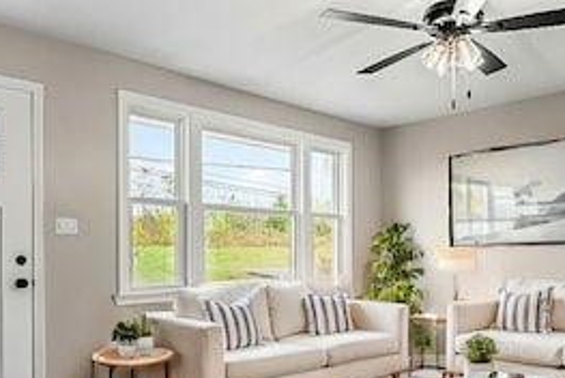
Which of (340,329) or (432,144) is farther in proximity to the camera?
(432,144)

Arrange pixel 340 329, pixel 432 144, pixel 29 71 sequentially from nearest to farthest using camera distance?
pixel 29 71 < pixel 340 329 < pixel 432 144

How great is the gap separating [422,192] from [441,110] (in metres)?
0.83

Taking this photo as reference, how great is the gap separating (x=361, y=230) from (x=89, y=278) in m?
2.88

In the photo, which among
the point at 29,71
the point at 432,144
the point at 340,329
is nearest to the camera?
the point at 29,71

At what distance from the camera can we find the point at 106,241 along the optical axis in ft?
13.6

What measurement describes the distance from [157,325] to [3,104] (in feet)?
5.33

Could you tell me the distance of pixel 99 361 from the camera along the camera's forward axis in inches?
140

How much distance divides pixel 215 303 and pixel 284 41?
1.77 meters

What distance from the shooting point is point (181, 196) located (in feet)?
15.2

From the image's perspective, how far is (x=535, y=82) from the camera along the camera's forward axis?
4.68 meters

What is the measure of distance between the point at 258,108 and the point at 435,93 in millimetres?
1483

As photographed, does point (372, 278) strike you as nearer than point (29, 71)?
No

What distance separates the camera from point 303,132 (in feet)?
18.2

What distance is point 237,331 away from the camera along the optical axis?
4002mm

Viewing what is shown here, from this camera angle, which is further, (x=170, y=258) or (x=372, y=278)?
(x=372, y=278)

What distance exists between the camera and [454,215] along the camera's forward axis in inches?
220

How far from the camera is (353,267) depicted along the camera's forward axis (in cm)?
590

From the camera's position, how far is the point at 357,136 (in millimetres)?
6081

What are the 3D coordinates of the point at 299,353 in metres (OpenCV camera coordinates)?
(0.13, 1.10, 3.88)

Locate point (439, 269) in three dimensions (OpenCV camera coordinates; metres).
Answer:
(1.48, 0.77, 5.45)

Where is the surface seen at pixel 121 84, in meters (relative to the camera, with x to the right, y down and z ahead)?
(-1.08, -0.69, 4.34)

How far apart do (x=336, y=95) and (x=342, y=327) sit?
1.94 meters
